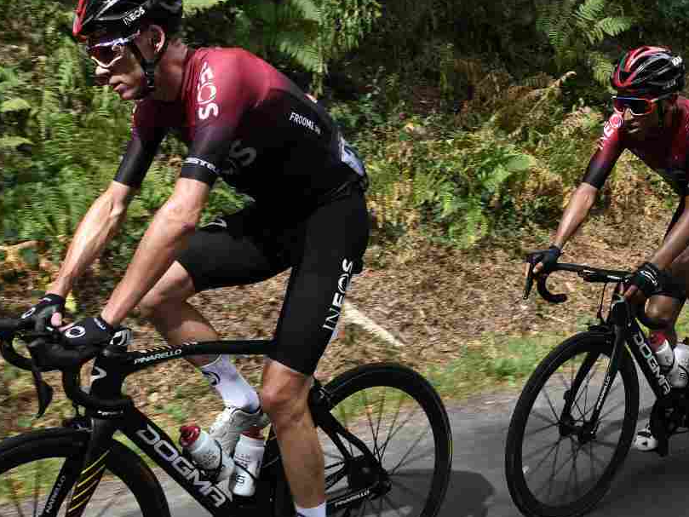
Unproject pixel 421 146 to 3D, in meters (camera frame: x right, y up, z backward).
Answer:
(0.83, 1.21, -10.48)

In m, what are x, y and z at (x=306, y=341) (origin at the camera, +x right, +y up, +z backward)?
(-0.15, -0.32, -3.68)

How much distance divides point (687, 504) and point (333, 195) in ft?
8.66

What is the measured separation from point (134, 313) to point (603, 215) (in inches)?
249

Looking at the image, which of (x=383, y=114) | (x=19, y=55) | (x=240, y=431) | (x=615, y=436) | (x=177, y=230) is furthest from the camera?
(x=383, y=114)

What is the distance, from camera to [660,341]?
541 cm

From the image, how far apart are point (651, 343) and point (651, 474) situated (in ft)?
2.49

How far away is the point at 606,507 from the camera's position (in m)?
5.00

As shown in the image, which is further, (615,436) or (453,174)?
(453,174)

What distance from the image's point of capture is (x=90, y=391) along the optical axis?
3.36m

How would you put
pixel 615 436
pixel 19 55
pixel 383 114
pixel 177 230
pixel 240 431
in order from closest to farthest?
1. pixel 177 230
2. pixel 240 431
3. pixel 615 436
4. pixel 19 55
5. pixel 383 114

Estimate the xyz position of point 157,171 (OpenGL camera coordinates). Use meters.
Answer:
(-1.64, 0.76, -8.47)

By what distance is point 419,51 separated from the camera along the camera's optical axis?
1270 cm

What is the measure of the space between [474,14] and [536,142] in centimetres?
284

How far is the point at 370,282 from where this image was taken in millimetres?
9154

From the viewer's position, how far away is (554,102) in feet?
38.1

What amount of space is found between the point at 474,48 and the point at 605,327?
29.5 feet

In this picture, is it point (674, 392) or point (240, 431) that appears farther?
point (674, 392)

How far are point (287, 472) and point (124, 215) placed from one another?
1.20 metres

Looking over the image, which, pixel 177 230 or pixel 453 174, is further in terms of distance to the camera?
pixel 453 174

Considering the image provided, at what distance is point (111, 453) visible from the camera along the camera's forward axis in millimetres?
3385

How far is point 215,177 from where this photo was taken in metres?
3.34

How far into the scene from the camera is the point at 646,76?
508 centimetres
